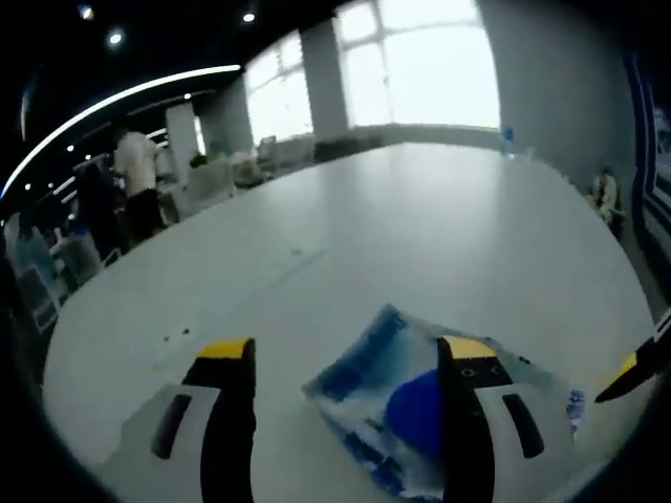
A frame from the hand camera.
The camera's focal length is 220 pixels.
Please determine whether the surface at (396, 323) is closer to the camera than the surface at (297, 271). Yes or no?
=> Yes.
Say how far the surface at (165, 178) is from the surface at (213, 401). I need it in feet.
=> 18.3 feet.
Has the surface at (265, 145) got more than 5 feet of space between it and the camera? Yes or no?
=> Yes.
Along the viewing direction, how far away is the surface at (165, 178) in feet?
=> 11.9 feet.
